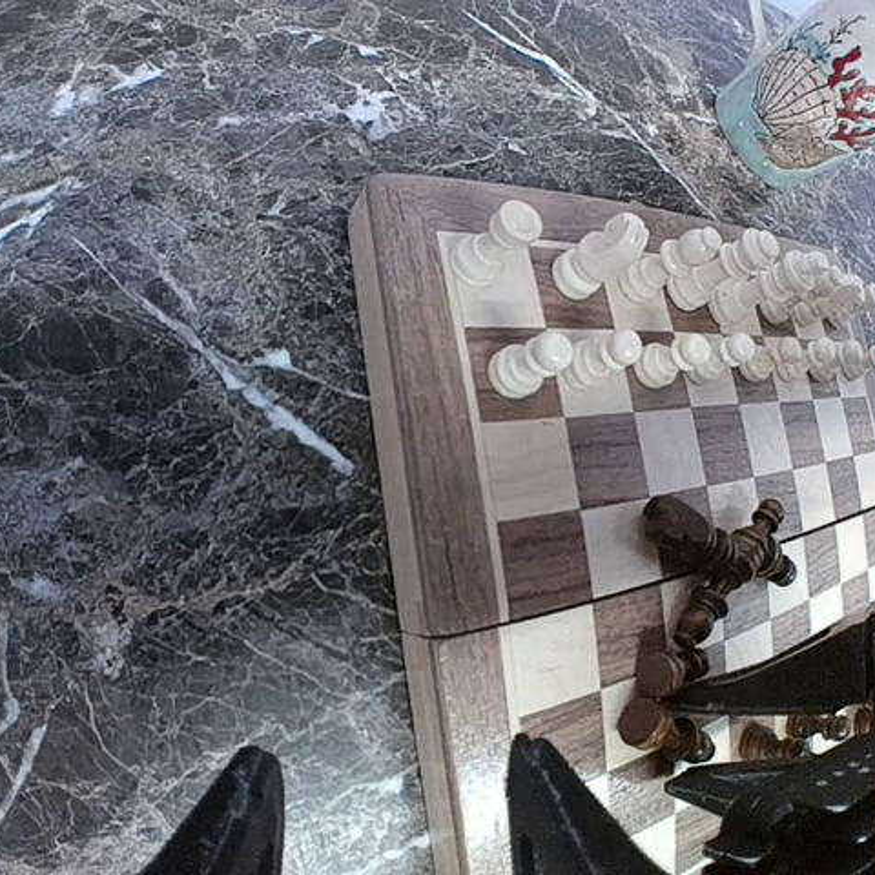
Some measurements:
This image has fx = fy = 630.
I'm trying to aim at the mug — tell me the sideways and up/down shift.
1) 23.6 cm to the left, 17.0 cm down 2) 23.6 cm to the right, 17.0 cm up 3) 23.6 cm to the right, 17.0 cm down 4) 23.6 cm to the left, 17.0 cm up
2
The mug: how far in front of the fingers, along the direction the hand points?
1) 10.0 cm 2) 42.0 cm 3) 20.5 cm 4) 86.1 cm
3
